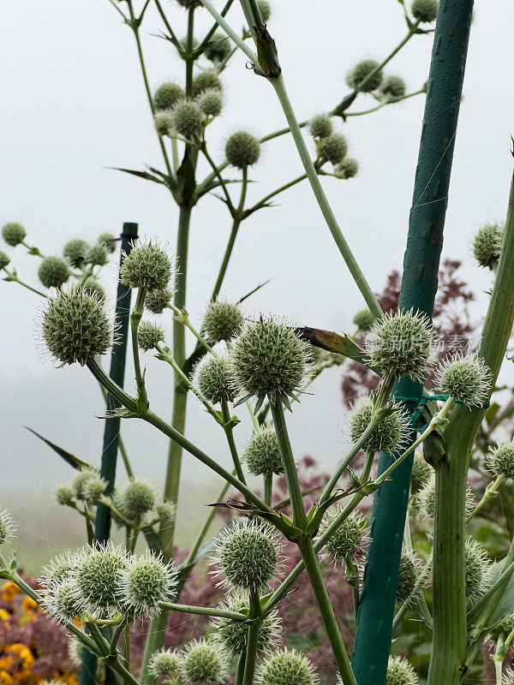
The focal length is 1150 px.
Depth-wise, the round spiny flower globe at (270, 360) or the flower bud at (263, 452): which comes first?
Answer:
the round spiny flower globe
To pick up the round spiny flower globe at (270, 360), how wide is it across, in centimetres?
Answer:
2.1 centimetres
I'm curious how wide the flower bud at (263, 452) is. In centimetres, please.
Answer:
1.1 centimetres
